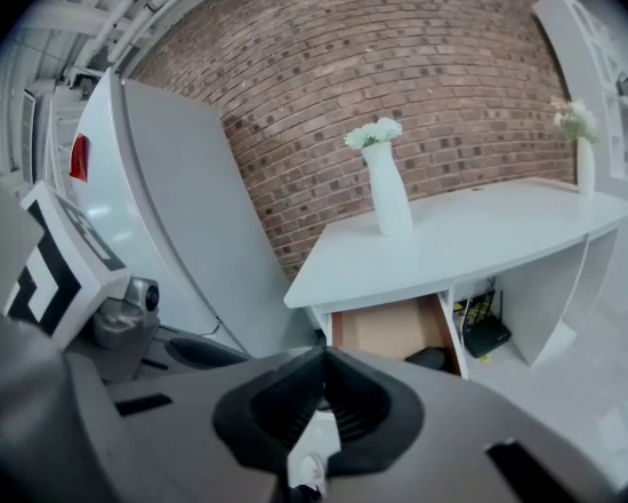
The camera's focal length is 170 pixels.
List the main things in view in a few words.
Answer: Desk, open drawer, vases, flowers, fridge-like cabinet, brick wall, gripper
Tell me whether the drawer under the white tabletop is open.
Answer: Yes, it is open.
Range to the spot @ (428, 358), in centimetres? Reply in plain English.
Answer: The depth is 29.5cm.
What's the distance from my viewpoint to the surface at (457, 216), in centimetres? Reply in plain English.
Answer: Approximately 41.0cm.
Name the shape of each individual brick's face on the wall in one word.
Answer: Rectangular
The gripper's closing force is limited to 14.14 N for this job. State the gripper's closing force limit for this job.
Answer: The gripper's closing force limit is 14.14 N.
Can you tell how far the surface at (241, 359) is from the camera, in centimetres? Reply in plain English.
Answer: It's 12.2cm away.
